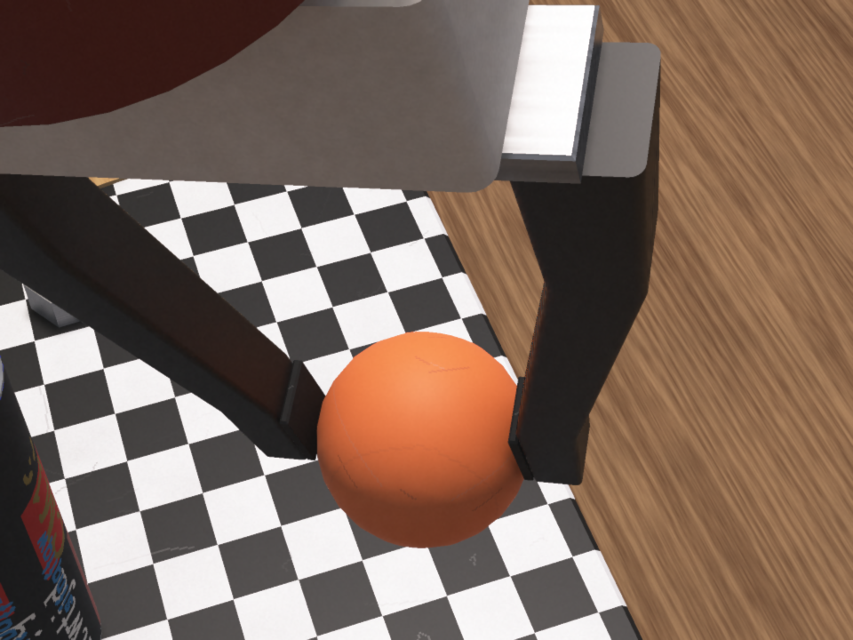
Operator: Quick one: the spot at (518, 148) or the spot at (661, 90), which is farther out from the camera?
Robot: spot at (661, 90)
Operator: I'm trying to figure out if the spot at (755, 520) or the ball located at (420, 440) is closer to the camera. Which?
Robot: ball located at (420, 440)
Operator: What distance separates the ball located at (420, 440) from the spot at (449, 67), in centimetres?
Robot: 13.4
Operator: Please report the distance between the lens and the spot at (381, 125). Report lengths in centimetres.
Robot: 16.4
